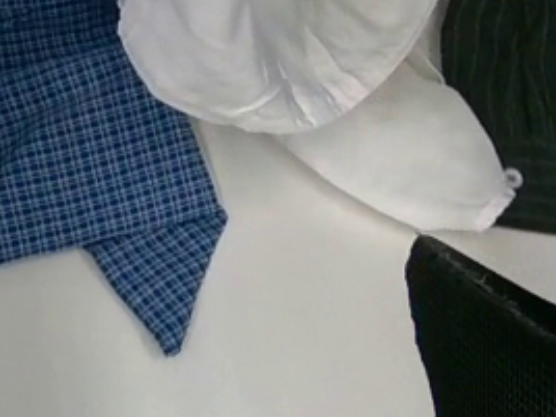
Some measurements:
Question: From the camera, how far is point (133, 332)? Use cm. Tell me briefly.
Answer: Roughly 40 centimetres.

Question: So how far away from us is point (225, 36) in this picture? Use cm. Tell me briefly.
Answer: Estimated at 30 centimetres.

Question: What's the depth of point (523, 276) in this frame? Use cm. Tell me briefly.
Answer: Estimated at 46 centimetres.

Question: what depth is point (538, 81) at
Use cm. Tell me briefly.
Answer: That's 49 centimetres.

